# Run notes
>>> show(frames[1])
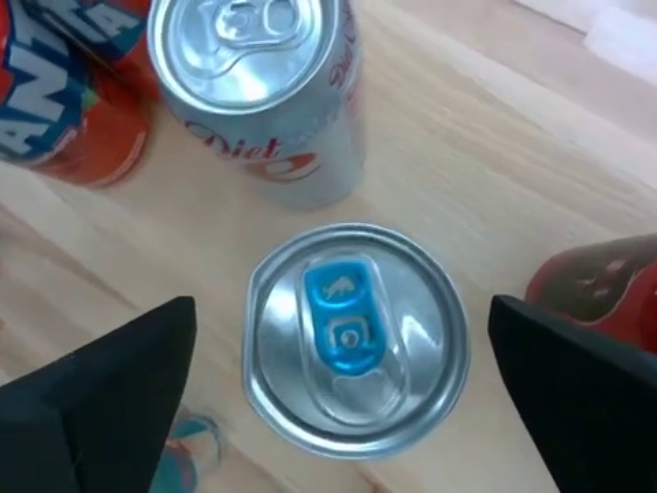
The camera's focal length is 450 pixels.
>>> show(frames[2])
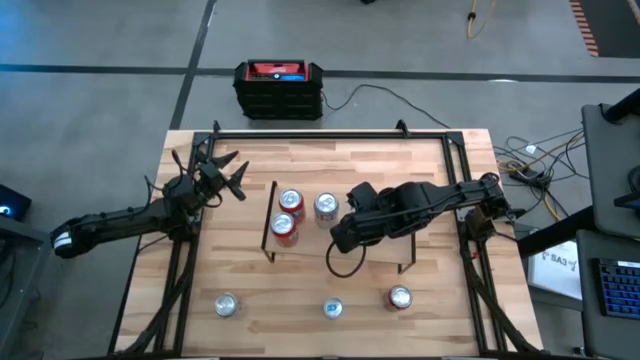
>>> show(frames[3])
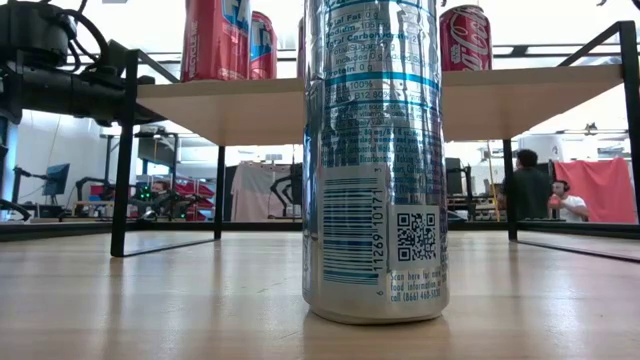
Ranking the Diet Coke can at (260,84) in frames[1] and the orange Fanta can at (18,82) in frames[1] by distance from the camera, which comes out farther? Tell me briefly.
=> The more distant is the orange Fanta can.
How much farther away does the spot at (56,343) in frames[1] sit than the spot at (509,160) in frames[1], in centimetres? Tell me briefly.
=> Roughly 17.4 centimetres.
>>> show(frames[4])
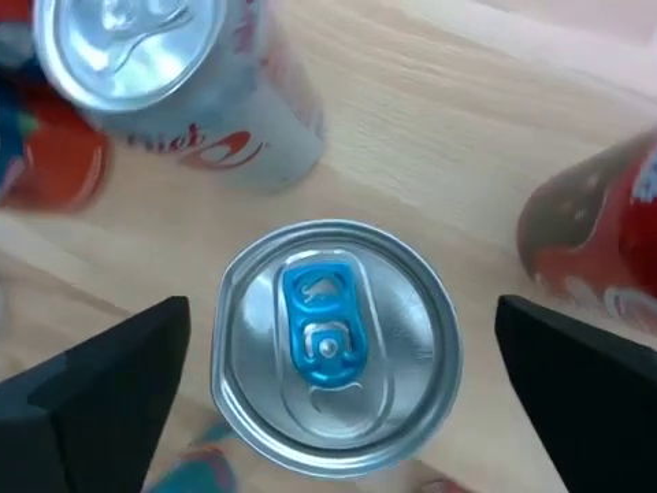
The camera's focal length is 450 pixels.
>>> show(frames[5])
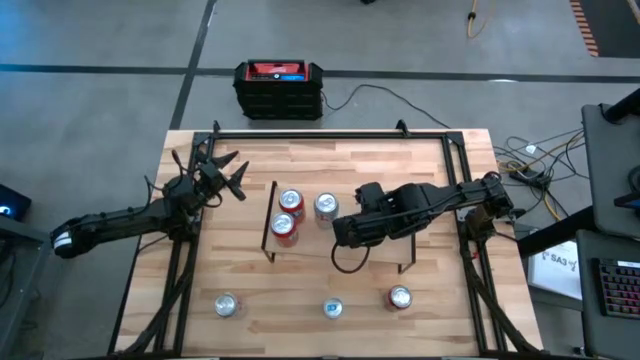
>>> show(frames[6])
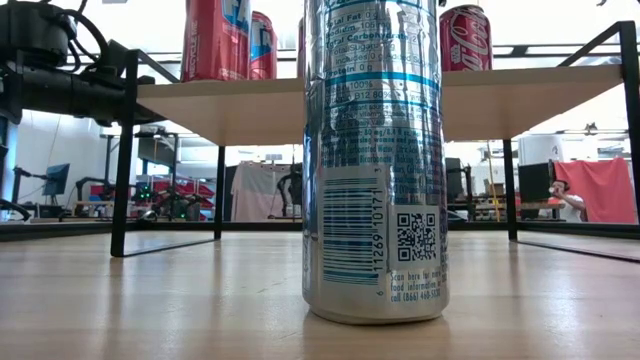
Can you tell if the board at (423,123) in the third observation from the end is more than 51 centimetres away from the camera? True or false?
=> False.
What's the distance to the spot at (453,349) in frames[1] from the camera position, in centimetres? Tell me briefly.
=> Estimated at 10.4 centimetres.
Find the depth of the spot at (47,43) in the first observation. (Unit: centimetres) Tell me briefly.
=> 16.3 centimetres, roughly.
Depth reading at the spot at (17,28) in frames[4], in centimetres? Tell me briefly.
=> Its depth is about 14.9 centimetres.
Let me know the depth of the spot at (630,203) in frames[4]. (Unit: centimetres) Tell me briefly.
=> About 10.7 centimetres.
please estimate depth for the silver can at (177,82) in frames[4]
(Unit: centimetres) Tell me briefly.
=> Roughly 10.7 centimetres from the viewpoint.
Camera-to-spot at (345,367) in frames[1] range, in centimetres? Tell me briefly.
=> 10.4 centimetres, roughly.
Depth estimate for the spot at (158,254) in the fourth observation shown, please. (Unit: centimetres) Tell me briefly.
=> It's roughly 24.0 centimetres from the lens.
